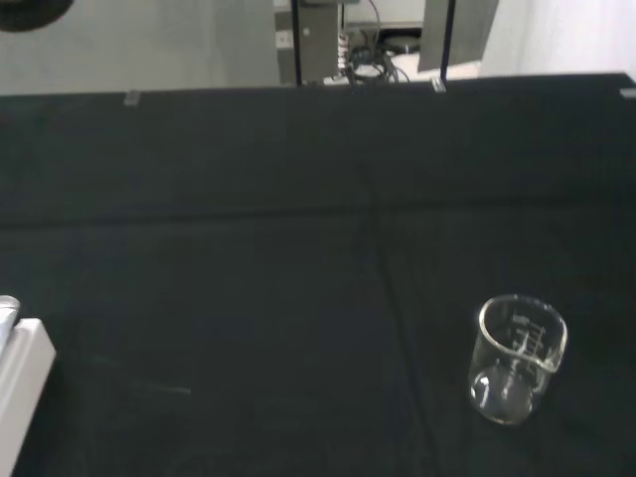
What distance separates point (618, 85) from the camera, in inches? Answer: 40.3 inches.
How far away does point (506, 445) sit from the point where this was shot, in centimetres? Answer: 52.6 centimetres.
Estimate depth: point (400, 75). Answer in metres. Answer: 2.628 metres.
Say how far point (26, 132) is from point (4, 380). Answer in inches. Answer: 19.9 inches.
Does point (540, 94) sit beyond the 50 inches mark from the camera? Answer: No.
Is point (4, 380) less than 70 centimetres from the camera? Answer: Yes.
